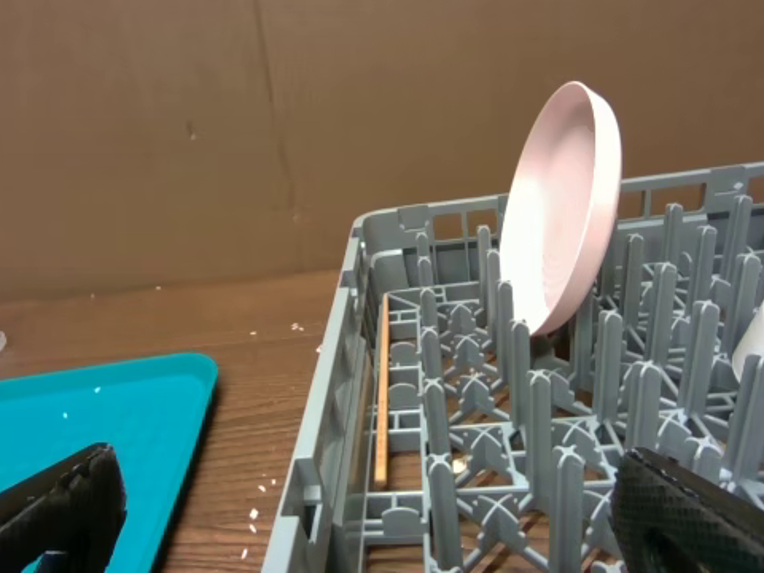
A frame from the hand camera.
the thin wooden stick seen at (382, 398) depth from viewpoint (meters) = 0.370
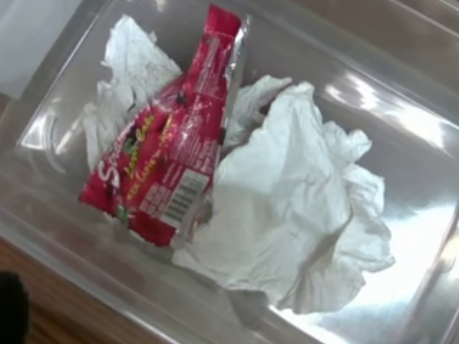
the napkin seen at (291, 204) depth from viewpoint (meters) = 0.265
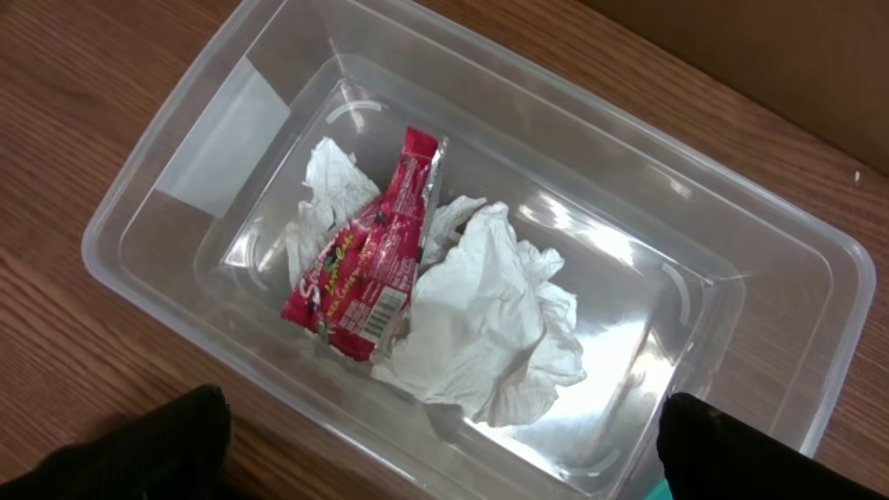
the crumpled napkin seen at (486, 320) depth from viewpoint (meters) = 0.265
